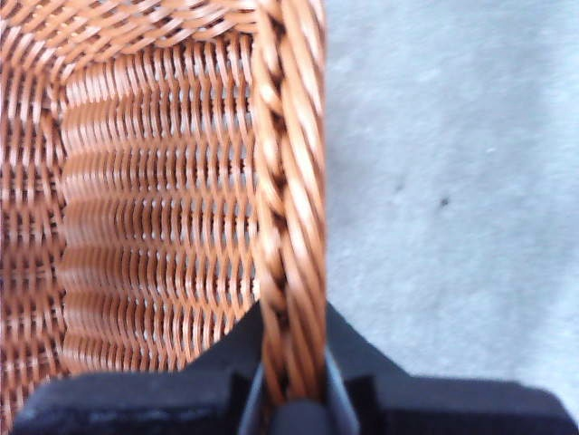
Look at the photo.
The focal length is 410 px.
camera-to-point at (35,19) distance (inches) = 8
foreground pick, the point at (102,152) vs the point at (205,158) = point at (205,158)
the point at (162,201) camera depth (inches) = 8
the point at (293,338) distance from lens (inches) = 3
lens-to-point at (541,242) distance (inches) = 8
